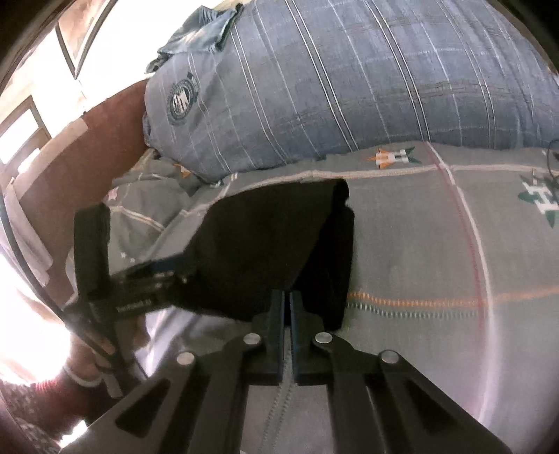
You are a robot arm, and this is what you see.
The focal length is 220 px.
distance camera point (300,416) Its depth is about 130 mm.
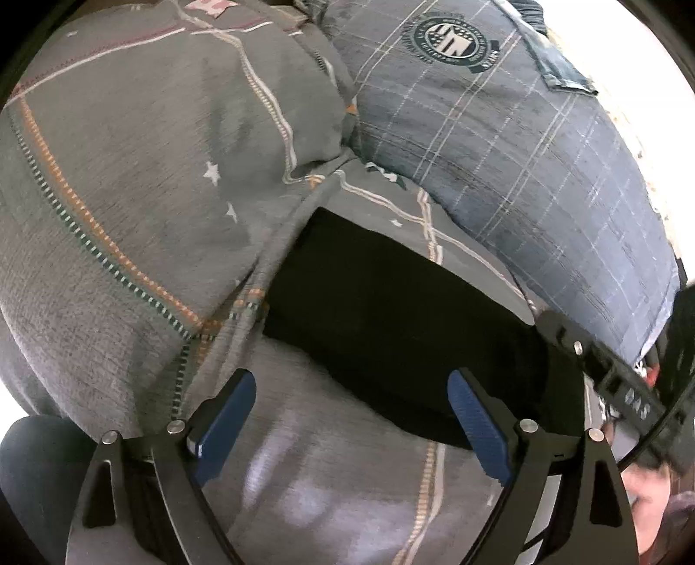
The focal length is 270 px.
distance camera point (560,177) Its depth is about 345 mm.
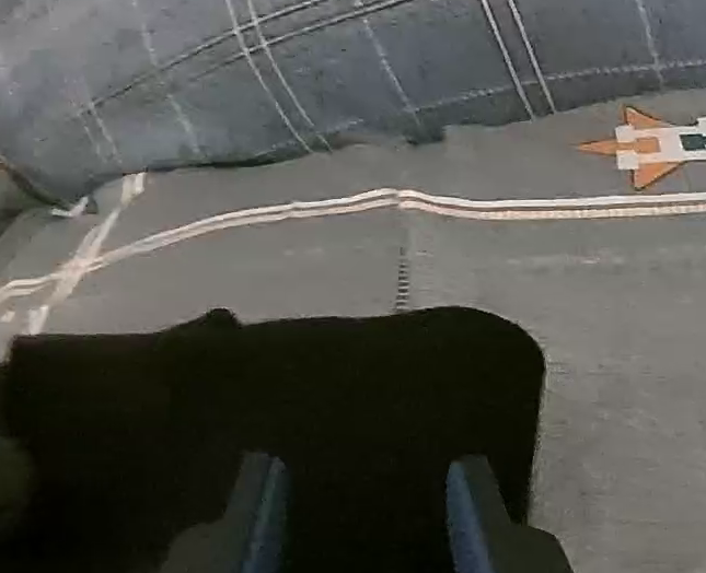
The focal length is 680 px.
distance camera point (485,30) Its depth is about 370 mm.
